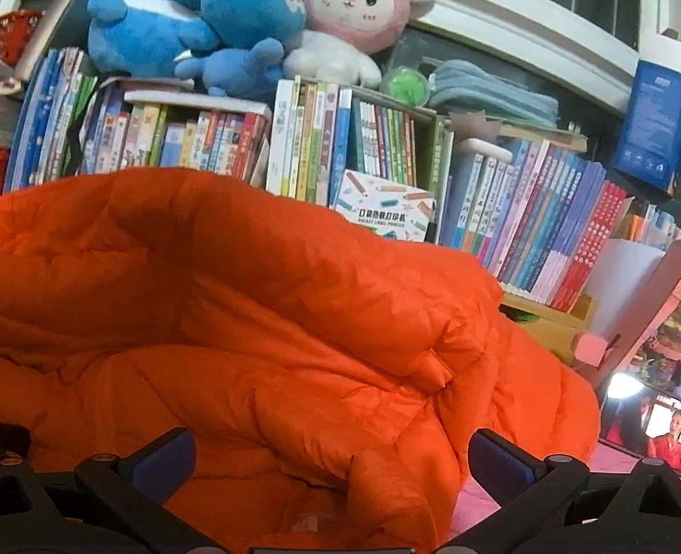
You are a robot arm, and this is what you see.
In camera coordinates, the phone @ (657, 432) has a depth of 0.325 m.
The spot at (138, 159) appears at a camera distance of 0.502 m.
The segment joining the phone @ (657, 432) and the spot at (393, 197) has a length of 0.395 m.
The spot at (77, 100) sits 0.462 m from the camera.
Looking at the spot at (393, 197) and the spot at (480, 343), the one further back is the spot at (393, 197).
